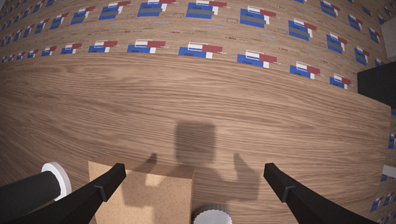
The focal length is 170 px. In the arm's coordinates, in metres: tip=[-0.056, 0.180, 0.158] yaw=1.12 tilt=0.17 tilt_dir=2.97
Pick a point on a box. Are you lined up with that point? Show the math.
Box: at (145, 193)
Going straight down, the gripper lands at: (200, 141)
Offset right in the picture ≈ -0.070 m
Offset up in the picture ≈ -0.065 m
Picture right, in the arm's axes = (cos(yaw), sin(yaw)) = (cos(1.12), sin(1.12)) = (0.436, 0.900)
Picture up, in the arm's axes = (-sin(yaw), cos(yaw)) = (-0.900, 0.436)
Move = offset right * picture right + offset up * picture up = -0.070 * (0.436, 0.900) + (-0.065) * (-0.900, 0.436) = (0.028, -0.091) m
New position = tip + move = (-0.056, 0.180) + (0.028, -0.091) = (-0.028, 0.089) m
Length of the move = sqrt(0.028^2 + (-0.091)^2) = 0.095 m
Lined up (within 0.02 m)? 0.095 >= 0.02, so no
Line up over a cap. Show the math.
Cap: at (212, 215)
Going straight down, the gripper lands at: (200, 141)
Offset right in the picture ≈ 0.019 m
Offset up in the picture ≈ -0.113 m
Picture right, in the arm's axes = (cos(yaw), sin(yaw)) = (cos(1.12), sin(1.12)) = (0.436, 0.900)
Picture up, in the arm's axes = (-sin(yaw), cos(yaw)) = (-0.900, 0.436)
Move = offset right * picture right + offset up * picture up = 0.019 * (0.436, 0.900) + (-0.113) * (-0.900, 0.436) = (0.110, -0.032) m
New position = tip + move = (-0.056, 0.180) + (0.110, -0.032) = (0.054, 0.148) m
Length of the move = sqrt(0.110^2 + (-0.032)^2) = 0.115 m
Lined up already (within 0.02 m)? 0.115 >= 0.02, so no
